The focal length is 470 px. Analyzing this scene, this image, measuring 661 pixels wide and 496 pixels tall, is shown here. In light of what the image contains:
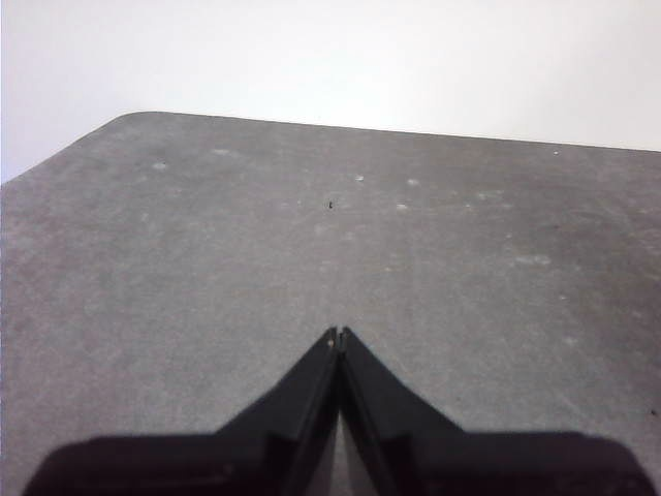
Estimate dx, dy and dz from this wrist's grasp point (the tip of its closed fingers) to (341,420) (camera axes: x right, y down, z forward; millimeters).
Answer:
(1, 19, -6)

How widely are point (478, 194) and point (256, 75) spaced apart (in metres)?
0.37

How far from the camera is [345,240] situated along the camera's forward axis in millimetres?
435

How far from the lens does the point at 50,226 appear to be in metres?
0.42

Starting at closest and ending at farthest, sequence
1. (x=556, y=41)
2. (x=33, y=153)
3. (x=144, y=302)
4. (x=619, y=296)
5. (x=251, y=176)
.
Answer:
1. (x=144, y=302)
2. (x=619, y=296)
3. (x=251, y=176)
4. (x=556, y=41)
5. (x=33, y=153)

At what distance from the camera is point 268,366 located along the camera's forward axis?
294 mm

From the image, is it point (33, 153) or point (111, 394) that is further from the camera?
point (33, 153)

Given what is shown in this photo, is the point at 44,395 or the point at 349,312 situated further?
the point at 349,312

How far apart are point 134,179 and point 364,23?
373 millimetres

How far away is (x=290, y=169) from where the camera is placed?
1.863 ft

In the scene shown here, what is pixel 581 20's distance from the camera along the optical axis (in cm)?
63.1

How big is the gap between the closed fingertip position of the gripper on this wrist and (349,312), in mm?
212

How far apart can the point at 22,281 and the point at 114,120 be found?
0.41 meters

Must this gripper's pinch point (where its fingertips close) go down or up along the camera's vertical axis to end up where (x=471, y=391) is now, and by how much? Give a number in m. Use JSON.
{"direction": "down", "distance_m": 0.060}

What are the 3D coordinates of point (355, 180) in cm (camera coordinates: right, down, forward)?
(2.1, -8.1, 55.3)

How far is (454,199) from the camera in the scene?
1.723 feet

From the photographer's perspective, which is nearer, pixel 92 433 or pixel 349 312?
pixel 92 433

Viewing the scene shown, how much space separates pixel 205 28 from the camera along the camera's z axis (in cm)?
66.3

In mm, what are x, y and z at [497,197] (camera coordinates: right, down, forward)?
(182, -58, 538)

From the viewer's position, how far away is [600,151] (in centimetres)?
69.7

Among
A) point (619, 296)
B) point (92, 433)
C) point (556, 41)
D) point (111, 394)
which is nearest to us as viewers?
point (92, 433)

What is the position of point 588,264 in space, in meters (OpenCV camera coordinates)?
(0.226, 0.014, 0.426)

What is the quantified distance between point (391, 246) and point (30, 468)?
30.3cm

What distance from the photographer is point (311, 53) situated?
67.2 cm

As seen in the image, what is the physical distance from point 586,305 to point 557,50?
43.8 cm

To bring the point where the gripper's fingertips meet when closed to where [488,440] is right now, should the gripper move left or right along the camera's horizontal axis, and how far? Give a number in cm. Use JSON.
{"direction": "right", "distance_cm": 1.8}

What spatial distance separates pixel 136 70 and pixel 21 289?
1.530 ft
